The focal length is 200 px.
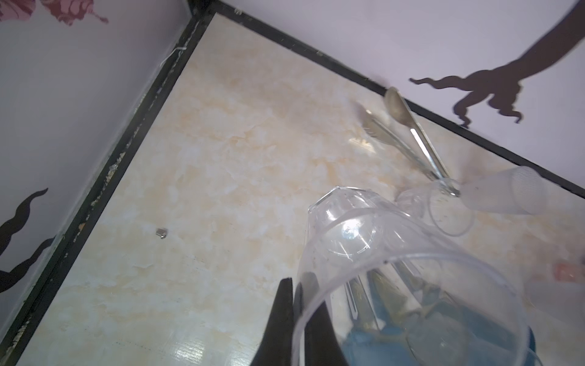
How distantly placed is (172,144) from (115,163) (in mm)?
91

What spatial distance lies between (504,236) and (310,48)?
20.81 inches

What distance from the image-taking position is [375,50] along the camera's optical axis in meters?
0.402

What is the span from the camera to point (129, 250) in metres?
0.293

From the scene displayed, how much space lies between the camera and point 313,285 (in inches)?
3.27

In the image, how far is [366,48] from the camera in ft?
1.322

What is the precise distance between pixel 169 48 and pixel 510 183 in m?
0.631

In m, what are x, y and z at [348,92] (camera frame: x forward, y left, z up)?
(0.405, -0.106, 0.154)

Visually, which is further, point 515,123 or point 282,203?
point 515,123

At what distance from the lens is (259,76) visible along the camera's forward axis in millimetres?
376

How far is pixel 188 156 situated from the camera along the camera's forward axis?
330 mm

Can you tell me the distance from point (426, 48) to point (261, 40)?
11.85 inches

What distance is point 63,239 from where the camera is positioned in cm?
29.8

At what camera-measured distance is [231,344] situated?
297 mm

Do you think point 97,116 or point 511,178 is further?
point 511,178

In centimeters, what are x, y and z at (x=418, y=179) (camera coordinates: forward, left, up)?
(39.9, -24.1, -0.7)

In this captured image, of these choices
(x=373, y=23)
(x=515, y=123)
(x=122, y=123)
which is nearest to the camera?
(x=122, y=123)

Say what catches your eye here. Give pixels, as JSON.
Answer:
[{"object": "clear faceted glass", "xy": [363, 253]}]
